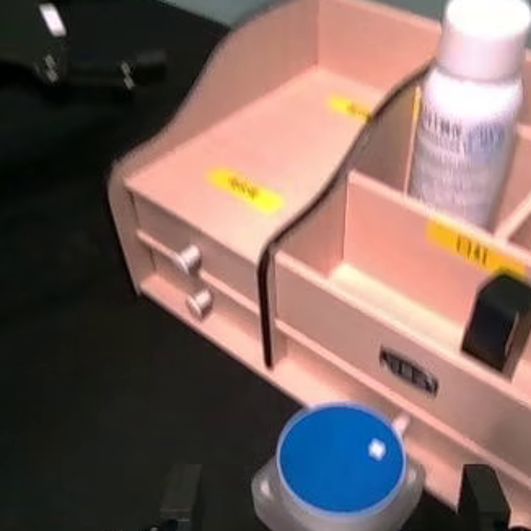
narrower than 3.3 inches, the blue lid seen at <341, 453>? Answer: Yes.
